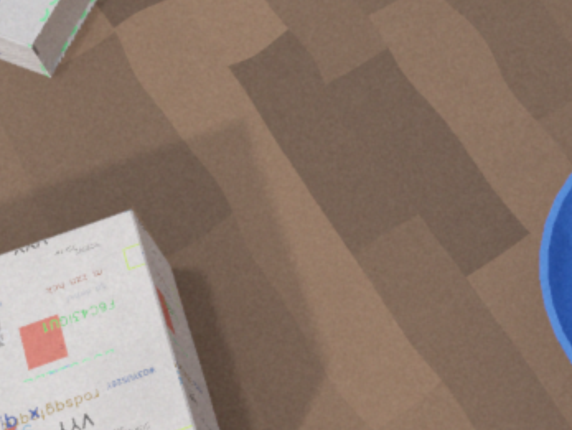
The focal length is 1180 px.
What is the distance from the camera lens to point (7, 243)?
524 millimetres

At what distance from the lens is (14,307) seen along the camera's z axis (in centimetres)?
44.1

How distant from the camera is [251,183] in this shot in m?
0.519

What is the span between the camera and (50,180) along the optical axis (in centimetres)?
53.3
